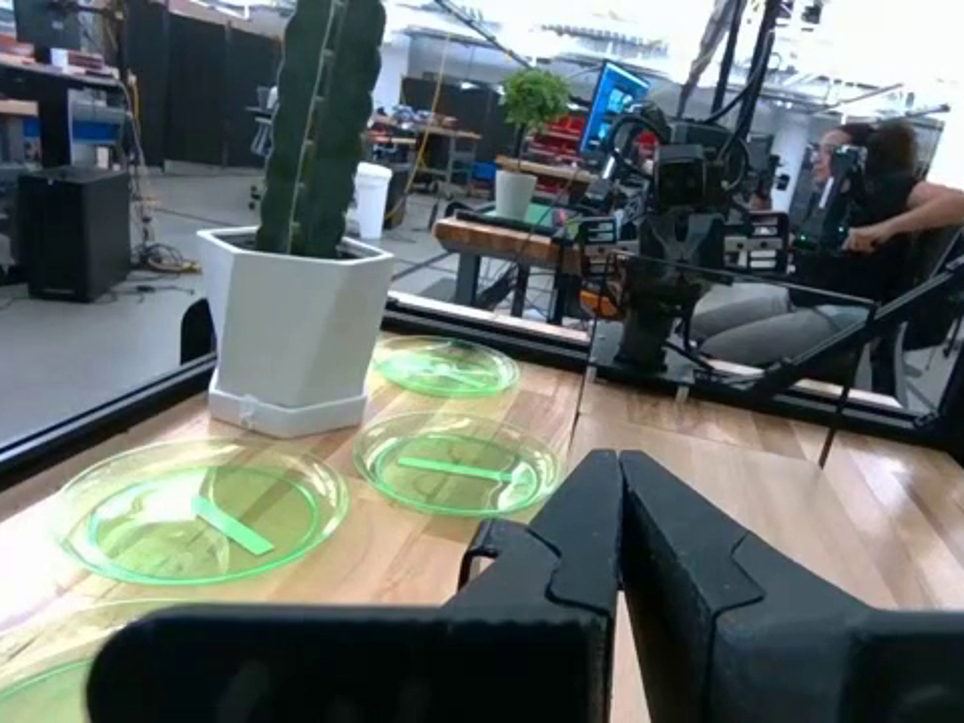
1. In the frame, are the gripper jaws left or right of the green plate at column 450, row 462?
right
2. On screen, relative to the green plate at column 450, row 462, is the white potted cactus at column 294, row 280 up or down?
up
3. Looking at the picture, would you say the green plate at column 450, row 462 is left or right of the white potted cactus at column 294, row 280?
right
